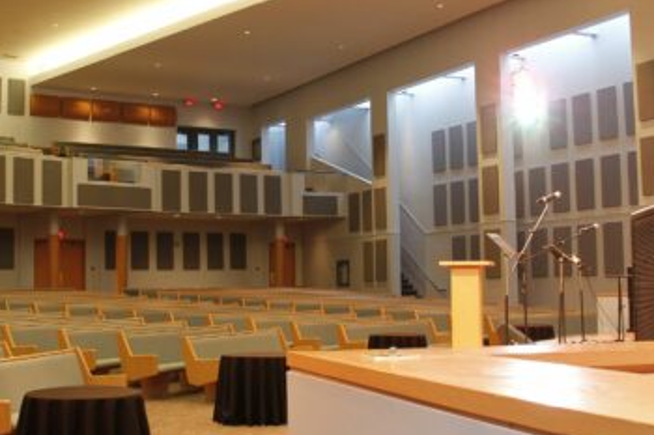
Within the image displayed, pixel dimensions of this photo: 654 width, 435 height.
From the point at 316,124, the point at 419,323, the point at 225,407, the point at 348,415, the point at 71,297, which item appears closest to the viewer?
the point at 348,415

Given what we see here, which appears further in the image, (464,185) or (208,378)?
(464,185)

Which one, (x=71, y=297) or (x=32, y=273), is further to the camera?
(x=32, y=273)

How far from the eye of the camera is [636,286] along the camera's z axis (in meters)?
4.33

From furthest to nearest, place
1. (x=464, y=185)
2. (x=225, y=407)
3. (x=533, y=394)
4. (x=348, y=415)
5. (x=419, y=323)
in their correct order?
(x=464, y=185), (x=419, y=323), (x=225, y=407), (x=348, y=415), (x=533, y=394)

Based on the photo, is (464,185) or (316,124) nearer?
(464,185)

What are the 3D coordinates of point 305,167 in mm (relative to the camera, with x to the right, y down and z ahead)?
(-555, -1280, 24677)

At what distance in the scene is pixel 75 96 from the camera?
79.2 feet

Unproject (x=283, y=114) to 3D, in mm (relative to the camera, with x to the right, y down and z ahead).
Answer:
(-1161, -2702, 25512)

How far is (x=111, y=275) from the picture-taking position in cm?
2360

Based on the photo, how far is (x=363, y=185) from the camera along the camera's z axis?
76.6 ft

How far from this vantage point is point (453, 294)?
10.5ft

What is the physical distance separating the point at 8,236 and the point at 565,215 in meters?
12.3

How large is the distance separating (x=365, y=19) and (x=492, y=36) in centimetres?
238

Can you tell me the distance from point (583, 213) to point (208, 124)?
473 inches

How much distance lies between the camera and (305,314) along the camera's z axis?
12.6 m

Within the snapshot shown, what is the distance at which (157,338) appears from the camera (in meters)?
8.39

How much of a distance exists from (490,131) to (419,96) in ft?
15.0

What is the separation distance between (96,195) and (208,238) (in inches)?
183

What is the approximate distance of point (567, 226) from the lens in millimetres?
18120

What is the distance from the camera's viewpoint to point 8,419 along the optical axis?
4.83 meters

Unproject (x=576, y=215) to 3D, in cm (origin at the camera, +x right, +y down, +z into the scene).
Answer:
(447, -3, 1799)

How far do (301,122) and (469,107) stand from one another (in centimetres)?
491
